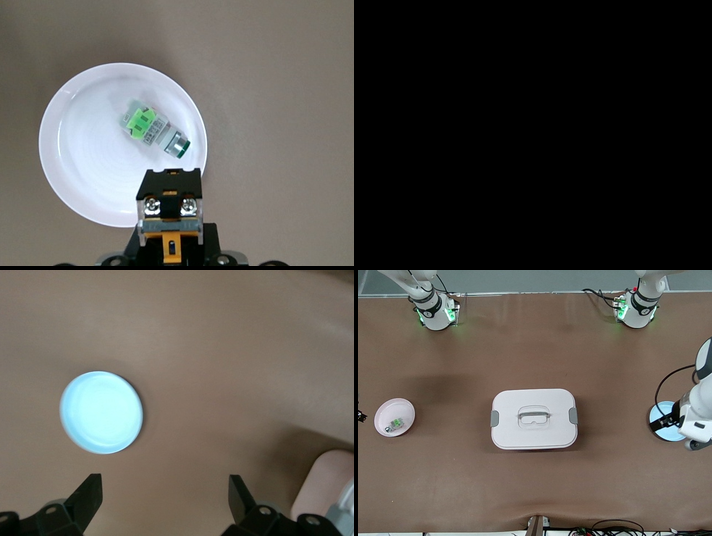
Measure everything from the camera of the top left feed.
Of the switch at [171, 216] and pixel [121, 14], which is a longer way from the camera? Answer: pixel [121, 14]
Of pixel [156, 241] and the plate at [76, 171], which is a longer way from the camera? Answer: the plate at [76, 171]
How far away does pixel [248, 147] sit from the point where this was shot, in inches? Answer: 13.0 in
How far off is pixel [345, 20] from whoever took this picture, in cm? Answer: 30.9 cm
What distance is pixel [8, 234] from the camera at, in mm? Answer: 345 mm
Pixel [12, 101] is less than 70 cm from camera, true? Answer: yes
